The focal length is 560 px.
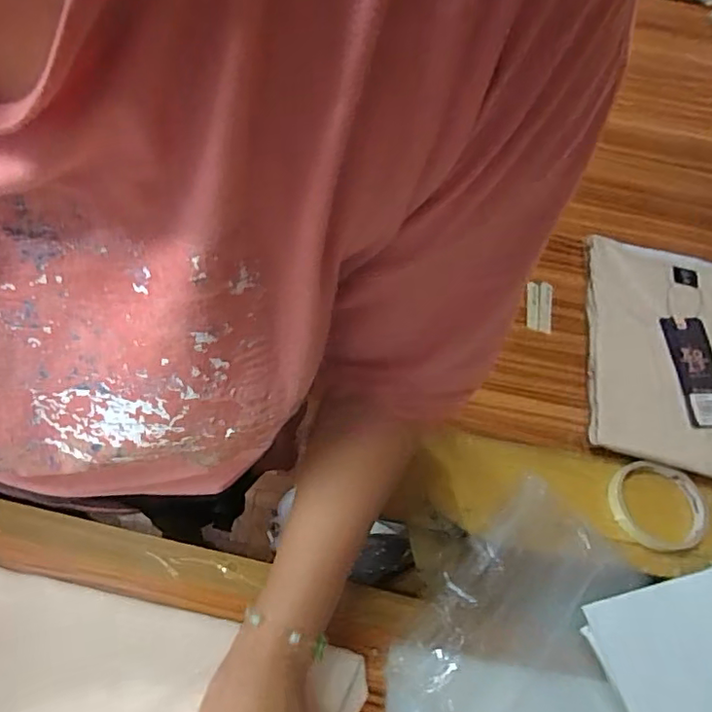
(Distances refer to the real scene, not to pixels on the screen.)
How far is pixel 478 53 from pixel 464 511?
41.2 centimetres

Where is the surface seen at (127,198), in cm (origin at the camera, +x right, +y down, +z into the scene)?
(-7.4, -4.9, 17.5)

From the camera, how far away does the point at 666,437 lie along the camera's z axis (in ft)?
1.884

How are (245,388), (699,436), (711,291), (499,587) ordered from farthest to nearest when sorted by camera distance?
(711,291), (699,436), (499,587), (245,388)

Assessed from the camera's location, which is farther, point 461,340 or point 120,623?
point 120,623

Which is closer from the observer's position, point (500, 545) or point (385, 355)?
point (385, 355)

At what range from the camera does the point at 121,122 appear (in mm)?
152

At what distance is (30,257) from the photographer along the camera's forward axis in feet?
0.616

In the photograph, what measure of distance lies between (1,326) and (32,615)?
0.971 ft

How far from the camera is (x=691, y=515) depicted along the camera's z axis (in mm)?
575

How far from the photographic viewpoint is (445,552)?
1.607 ft

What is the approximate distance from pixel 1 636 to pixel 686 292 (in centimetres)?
73.4

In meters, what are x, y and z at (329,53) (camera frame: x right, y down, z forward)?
(-0.010, -0.080, 0.163)

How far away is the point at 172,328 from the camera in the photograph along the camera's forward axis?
199 millimetres

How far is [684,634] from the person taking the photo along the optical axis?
48.5 cm

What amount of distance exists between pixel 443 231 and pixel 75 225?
13.5 cm

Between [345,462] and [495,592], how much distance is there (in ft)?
0.656

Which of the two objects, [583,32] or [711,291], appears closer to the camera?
[583,32]

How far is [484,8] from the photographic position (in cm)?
16.5

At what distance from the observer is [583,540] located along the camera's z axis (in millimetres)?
523

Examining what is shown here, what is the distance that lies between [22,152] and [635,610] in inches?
21.05

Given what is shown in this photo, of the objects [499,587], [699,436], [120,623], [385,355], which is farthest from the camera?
[699,436]

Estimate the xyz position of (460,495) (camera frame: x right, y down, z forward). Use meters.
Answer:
(0.088, 0.129, 0.521)
